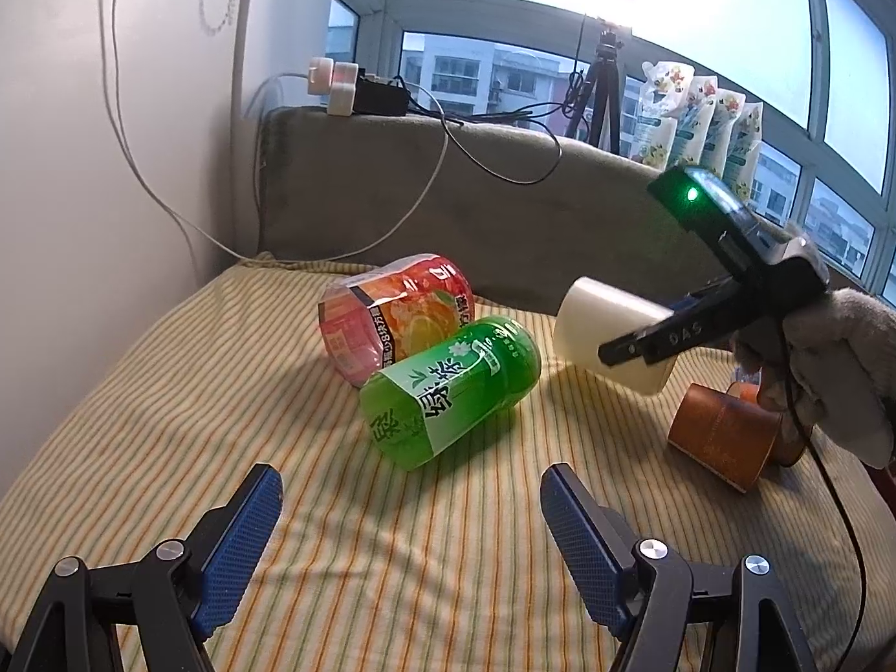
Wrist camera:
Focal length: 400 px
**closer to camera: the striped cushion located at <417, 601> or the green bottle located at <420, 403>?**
The striped cushion

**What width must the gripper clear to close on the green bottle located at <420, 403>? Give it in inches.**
2.1 in

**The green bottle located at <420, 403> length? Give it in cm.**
12.3 cm

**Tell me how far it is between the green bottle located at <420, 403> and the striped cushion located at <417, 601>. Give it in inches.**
3.9 in

